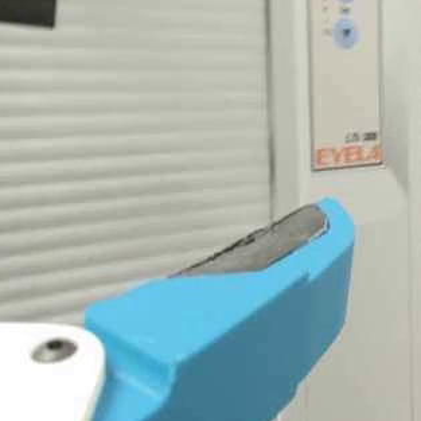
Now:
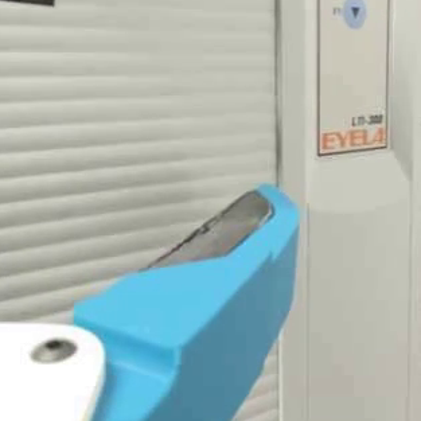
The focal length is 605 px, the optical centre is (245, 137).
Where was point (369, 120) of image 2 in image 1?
[363, 137]
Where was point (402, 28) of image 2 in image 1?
[394, 48]
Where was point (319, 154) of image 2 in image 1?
[314, 169]
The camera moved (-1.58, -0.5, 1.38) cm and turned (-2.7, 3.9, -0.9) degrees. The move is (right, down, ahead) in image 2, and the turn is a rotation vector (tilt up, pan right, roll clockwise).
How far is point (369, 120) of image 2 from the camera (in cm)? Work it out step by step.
Same point in image 1: (363, 137)
Lens distortion: small
Corrected for the turn = (363, 137) rotated by (2.7, -3.9, 0.9) degrees = (321, 110)
Shift in x = 321 - 369 = -48 px
Pixels from centre = 321 - 245 = 76 px
Depth = (focal length * move right - pixels from centre * move ahead) / shift = (605 * (-1.58) - 76 * 1.38) / (-48) = (-955.9 - 104.88) / (-48) = -1060.78 / (-48) = 22.1 cm
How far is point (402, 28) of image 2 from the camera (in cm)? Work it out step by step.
Same point in image 1: (394, 48)
Lens distortion: small
Corrected for the turn = (394, 48) rotated by (2.7, -3.9, 0.9) degrees = (354, 22)
Shift in x = 354 - 402 = -48 px
Pixels from centre = 354 - 245 = 109 px
Depth = (focal length * move right - pixels from centre * move ahead) / shift = (605 * (-1.58) - 109 * 1.38) / (-48) = (-955.9 - 150.42) / (-48) = -1106.32 / (-48) = 23.0 cm
